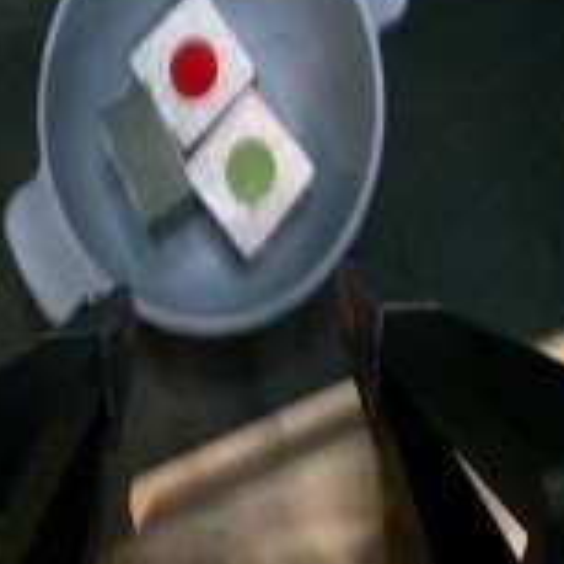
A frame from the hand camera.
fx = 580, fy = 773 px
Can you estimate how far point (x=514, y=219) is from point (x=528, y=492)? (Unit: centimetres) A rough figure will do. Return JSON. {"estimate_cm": 20}
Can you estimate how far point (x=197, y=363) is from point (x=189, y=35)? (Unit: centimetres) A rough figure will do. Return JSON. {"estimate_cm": 10}
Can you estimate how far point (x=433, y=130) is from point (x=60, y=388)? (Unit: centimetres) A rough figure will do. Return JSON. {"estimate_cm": 21}
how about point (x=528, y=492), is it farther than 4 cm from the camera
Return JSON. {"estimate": true}
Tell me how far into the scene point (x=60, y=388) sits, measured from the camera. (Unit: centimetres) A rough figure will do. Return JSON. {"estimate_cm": 9}
